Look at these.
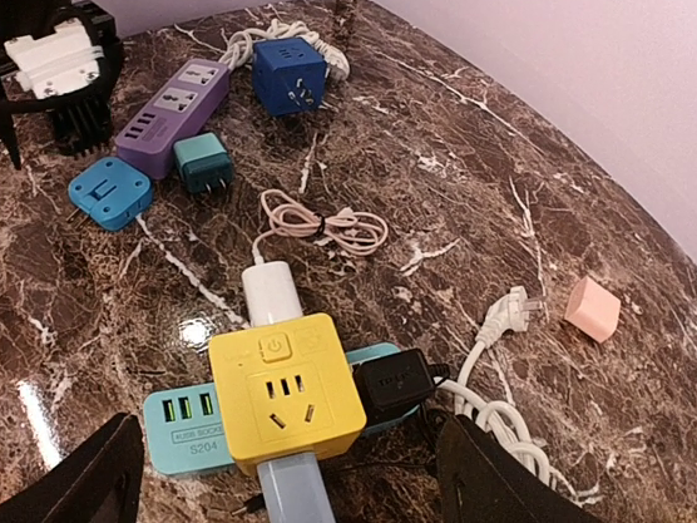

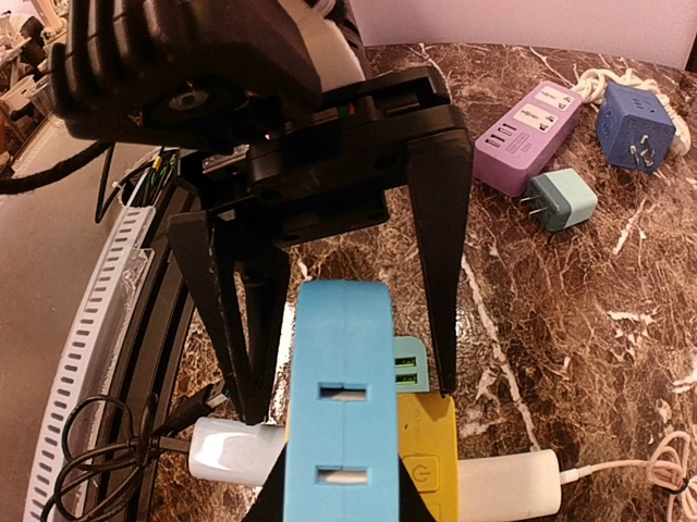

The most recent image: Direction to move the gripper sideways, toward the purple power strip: right.
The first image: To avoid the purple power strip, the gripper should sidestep right.
